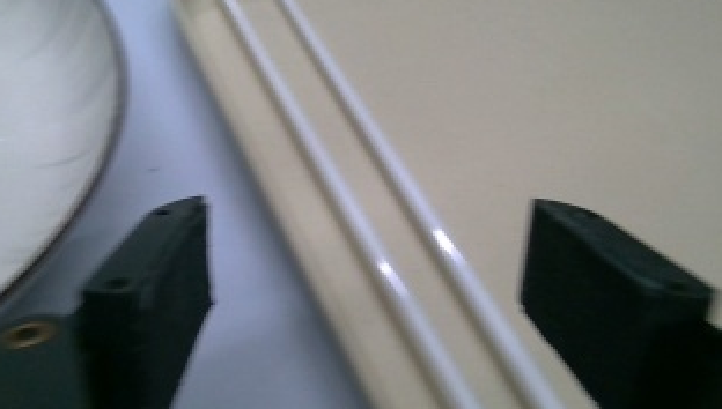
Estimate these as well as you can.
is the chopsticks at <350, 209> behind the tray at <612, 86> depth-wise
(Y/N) N
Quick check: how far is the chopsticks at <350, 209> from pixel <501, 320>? 57 mm
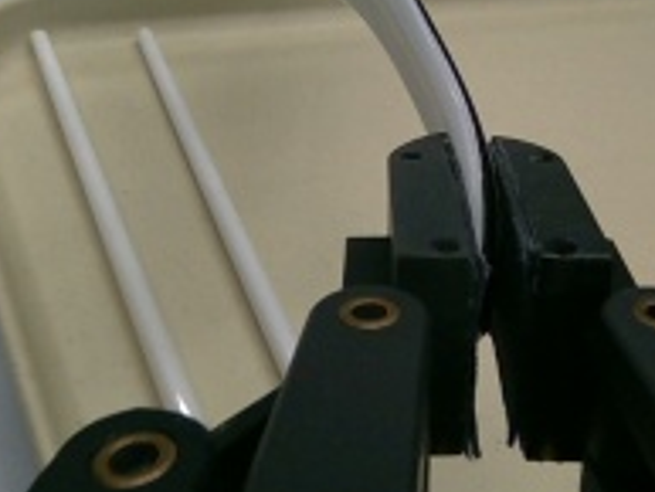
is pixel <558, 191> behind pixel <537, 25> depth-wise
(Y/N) N
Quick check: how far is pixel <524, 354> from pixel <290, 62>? 139 mm
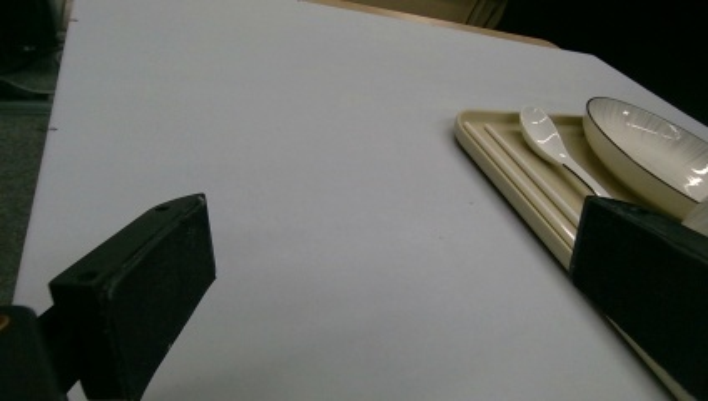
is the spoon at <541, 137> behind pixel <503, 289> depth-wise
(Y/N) Y
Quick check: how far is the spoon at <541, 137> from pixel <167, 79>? 288 mm
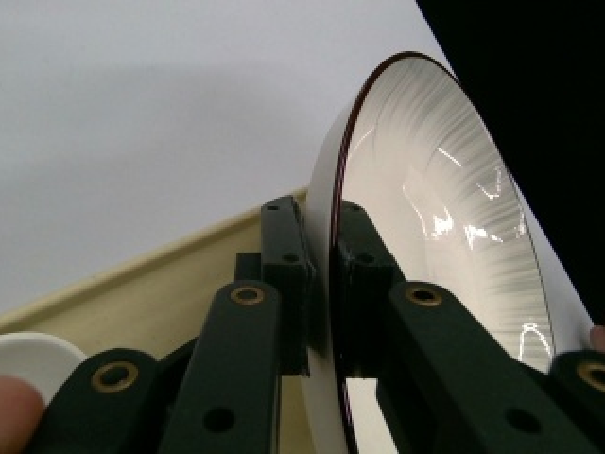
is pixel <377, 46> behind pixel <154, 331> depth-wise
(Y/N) Y
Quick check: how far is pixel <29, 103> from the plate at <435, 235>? 174 mm
